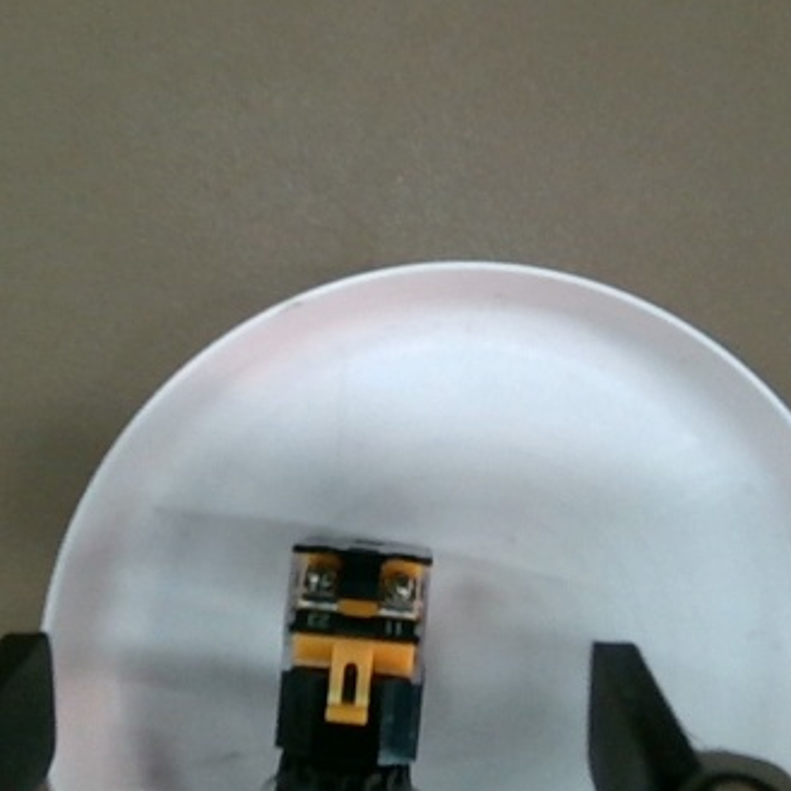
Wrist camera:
Euclidean distance to the plate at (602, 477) from fingertips ... 0.076 m.
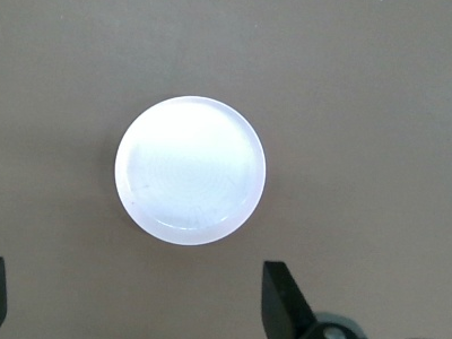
Euclidean distance to the plate at (190, 170) from fingertips ... 0.384 m.
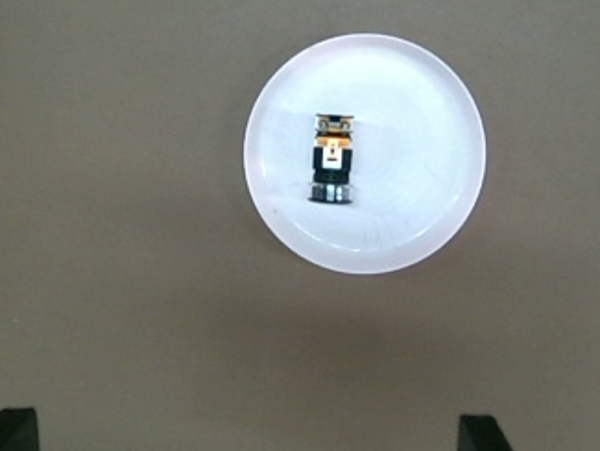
Euclidean distance to the plate at (418, 139) from fingertips ... 0.409 m.
